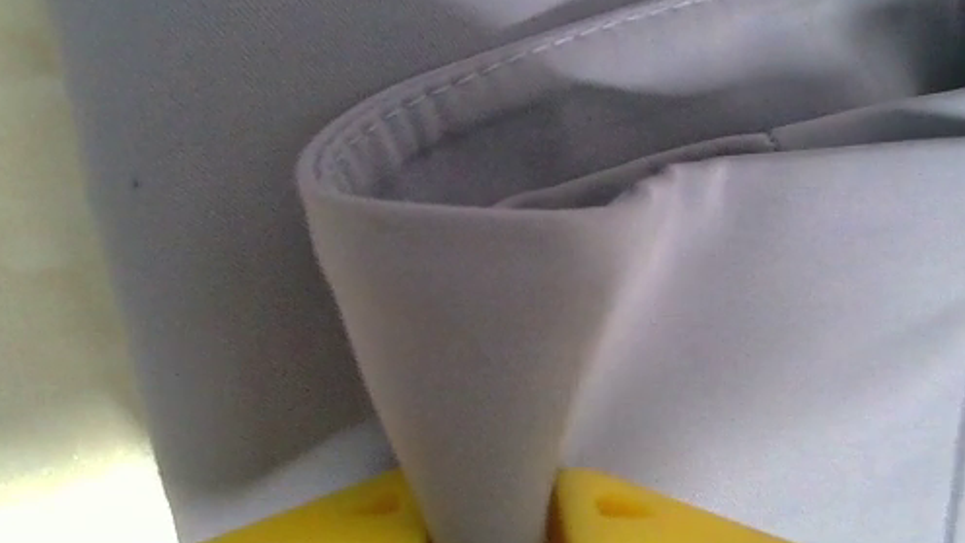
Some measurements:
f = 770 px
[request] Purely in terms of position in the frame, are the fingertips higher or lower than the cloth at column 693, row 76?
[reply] lower
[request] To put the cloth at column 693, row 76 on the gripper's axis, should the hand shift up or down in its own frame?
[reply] up
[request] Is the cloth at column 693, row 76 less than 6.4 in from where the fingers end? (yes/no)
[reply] yes
